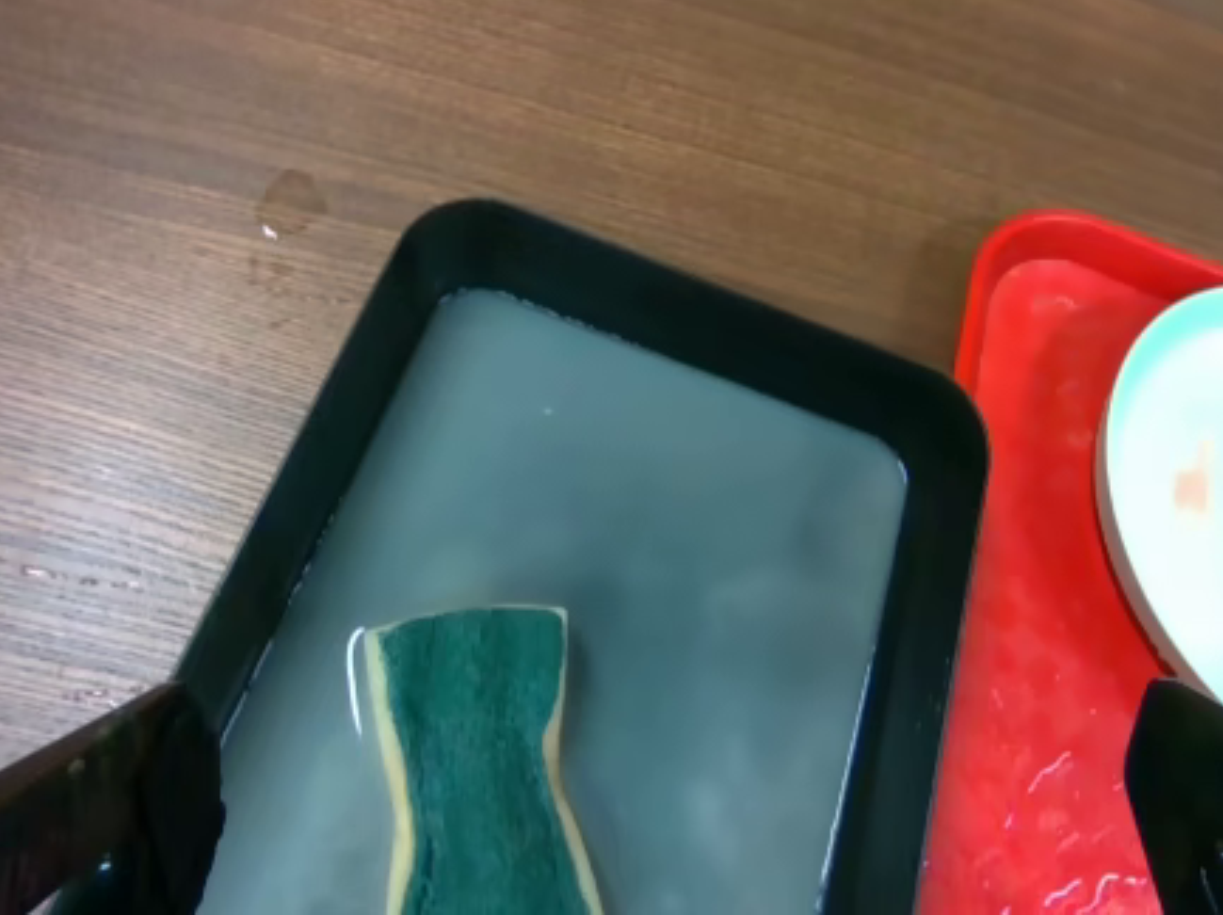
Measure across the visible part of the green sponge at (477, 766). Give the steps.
Physical span ≈ 4.2 cm
Edges: (388, 773), (557, 760)
Apparent span = √((557 - 388)² + (773 - 760)²) = 169 px
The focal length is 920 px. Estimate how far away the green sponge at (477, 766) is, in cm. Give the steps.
Depth = focal length · physical span / apparent span = 920 · 4.2 / 169 = 22.9 cm
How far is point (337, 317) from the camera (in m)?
0.295
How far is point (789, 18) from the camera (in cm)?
38.9
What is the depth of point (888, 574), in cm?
29.8
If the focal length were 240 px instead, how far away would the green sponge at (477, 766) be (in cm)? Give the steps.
Depth = focal length · physical span / apparent span = 240 · 4.2 / 169 = 6.0 cm
